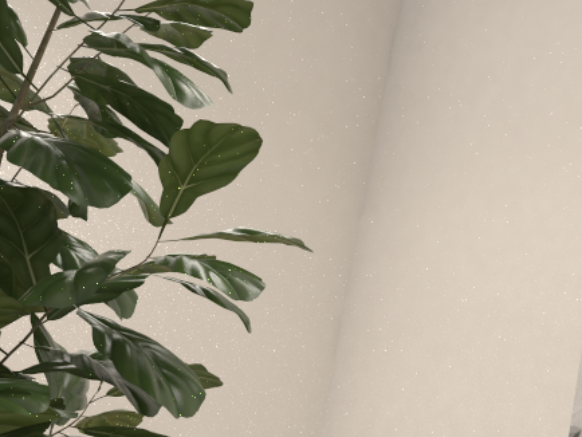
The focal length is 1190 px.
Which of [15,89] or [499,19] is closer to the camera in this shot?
[15,89]

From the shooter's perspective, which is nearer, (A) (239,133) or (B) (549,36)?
(A) (239,133)

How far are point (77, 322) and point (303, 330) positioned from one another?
0.82m

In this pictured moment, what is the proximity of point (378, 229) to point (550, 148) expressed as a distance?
0.73 metres

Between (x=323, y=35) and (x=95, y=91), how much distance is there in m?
3.04

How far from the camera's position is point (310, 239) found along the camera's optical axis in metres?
3.97

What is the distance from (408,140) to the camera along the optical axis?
4034mm

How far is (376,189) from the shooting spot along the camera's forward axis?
4.09 metres

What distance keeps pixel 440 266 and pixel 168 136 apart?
287 centimetres

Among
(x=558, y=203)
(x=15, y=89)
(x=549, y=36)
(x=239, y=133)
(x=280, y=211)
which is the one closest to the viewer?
(x=239, y=133)

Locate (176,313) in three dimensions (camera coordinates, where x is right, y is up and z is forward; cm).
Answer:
(-35, -29, 363)

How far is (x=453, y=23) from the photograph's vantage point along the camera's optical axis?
4.02m

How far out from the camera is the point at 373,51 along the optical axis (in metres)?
4.19

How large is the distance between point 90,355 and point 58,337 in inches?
99.2

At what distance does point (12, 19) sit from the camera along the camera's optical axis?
0.97 m

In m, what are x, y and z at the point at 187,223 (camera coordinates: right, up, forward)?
(-0.31, -0.02, 3.68)

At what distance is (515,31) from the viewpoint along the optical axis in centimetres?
378

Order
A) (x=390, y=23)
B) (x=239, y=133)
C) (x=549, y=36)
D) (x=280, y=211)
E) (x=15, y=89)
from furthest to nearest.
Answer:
(x=390, y=23) > (x=280, y=211) > (x=549, y=36) > (x=15, y=89) > (x=239, y=133)

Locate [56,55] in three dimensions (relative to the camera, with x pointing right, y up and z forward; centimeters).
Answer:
(-65, 45, 345)

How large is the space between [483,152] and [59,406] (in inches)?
118

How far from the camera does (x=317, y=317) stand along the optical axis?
13.0 feet

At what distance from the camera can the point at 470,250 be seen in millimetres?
3648

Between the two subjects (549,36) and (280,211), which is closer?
(549,36)
